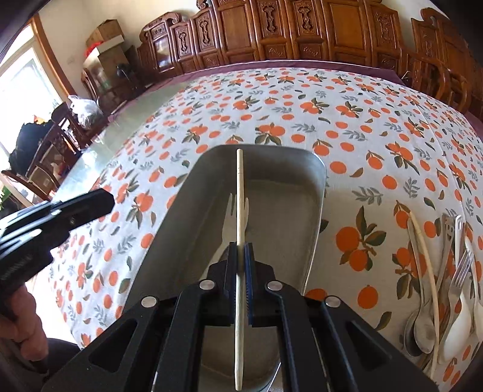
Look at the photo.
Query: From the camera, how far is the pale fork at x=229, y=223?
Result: 185mm.
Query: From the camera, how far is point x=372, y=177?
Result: 180mm.
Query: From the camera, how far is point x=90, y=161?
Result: 445mm.
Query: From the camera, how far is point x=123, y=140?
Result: 428mm.
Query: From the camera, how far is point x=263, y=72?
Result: 452mm.
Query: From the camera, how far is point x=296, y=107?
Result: 295mm.
